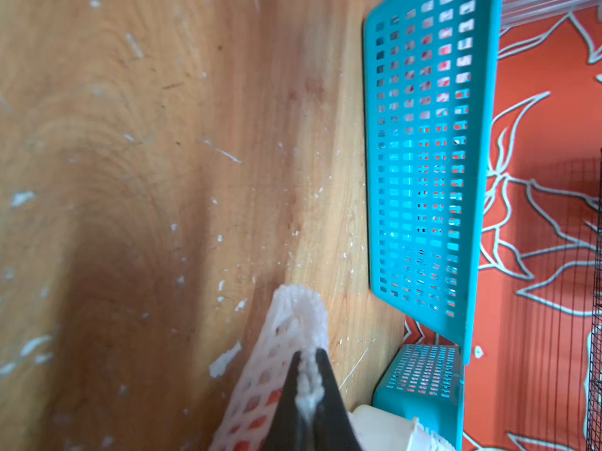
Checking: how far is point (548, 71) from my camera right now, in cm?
Along the camera's viewing axis, point (548, 71) is 45.4cm out.
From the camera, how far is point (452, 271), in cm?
Seen from the camera, point (452, 271) lies at a depth of 22.3cm.
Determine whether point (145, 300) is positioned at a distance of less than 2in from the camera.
No
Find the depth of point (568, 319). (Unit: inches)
The estimated depth of point (568, 319) from the camera is 16.4in.
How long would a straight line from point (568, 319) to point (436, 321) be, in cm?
A straight line from point (568, 319) to point (436, 321) would be 36.8cm long.
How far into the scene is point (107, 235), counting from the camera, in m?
The depth of point (107, 235) is 0.083m.
